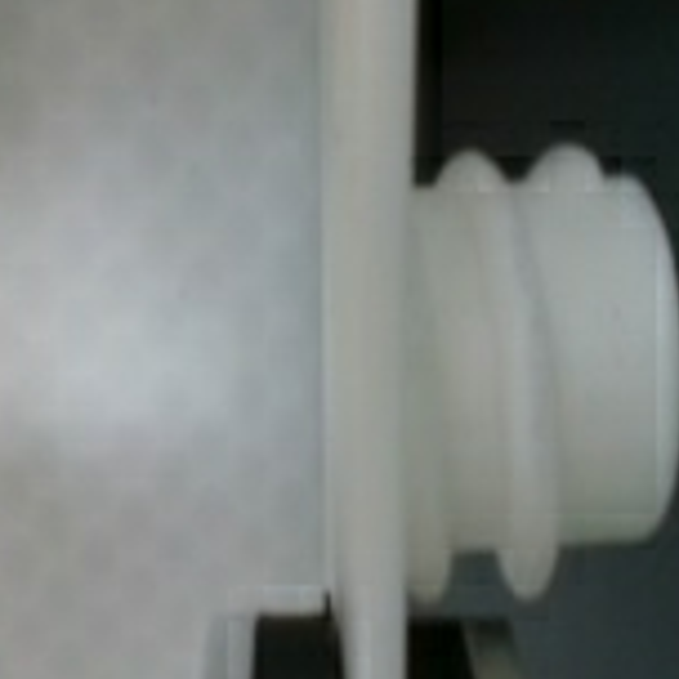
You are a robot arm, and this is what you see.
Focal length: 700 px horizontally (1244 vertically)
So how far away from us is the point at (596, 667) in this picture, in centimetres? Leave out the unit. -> 13
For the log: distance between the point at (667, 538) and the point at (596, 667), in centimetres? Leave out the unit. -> 2
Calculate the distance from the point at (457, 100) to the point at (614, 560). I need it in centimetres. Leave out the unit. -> 6
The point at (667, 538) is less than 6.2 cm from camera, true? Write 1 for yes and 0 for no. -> 0
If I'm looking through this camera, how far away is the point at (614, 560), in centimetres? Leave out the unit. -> 13
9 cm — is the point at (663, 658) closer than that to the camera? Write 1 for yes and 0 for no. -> 0
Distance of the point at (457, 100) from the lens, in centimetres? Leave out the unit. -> 11
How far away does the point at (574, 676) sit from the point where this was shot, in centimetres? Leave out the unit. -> 13
